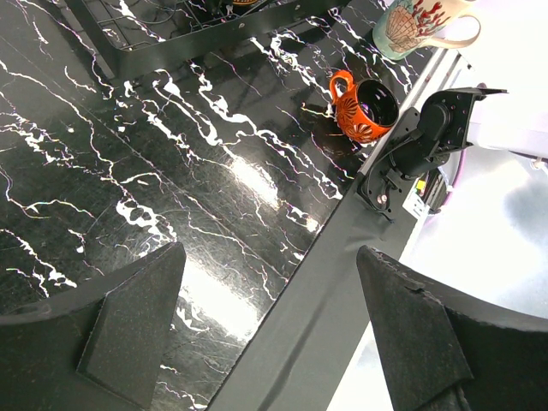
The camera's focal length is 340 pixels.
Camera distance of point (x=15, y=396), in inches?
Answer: 2.3 inches, roughly.
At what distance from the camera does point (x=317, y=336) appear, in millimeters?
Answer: The depth is 396 millimeters.
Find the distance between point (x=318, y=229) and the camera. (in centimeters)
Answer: Close to 43.5 centimeters.
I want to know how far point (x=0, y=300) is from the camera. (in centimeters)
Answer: Approximately 29.2 centimeters.
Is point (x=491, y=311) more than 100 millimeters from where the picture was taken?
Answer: no
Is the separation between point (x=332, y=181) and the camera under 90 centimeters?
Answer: yes
